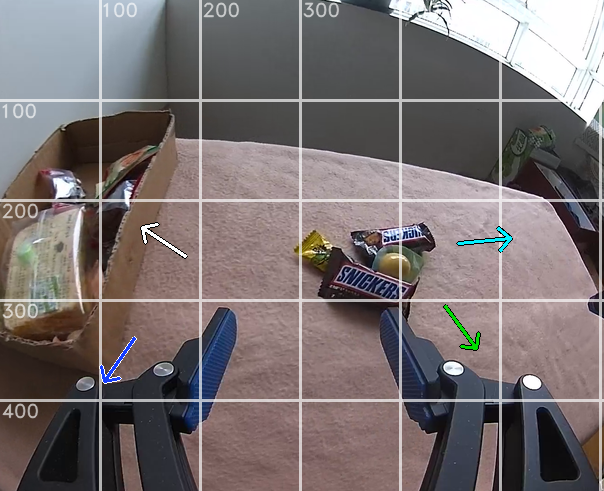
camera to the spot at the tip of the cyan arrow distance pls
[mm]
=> 313mm
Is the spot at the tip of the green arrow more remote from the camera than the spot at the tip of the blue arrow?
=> Yes
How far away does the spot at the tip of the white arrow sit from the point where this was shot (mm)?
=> 207mm
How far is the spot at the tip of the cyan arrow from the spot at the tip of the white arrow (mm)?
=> 426mm
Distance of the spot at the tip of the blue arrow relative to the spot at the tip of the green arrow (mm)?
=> 297mm
